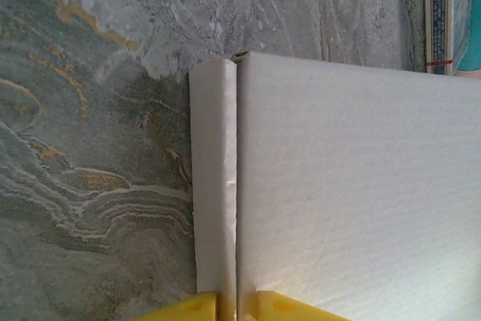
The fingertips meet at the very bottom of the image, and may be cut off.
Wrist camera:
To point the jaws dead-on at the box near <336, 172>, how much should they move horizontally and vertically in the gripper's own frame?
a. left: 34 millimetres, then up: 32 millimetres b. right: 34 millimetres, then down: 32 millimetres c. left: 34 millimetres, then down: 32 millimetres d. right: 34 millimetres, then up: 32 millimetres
d. right: 34 millimetres, then up: 32 millimetres
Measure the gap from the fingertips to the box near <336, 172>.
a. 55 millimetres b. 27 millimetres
a. 55 millimetres
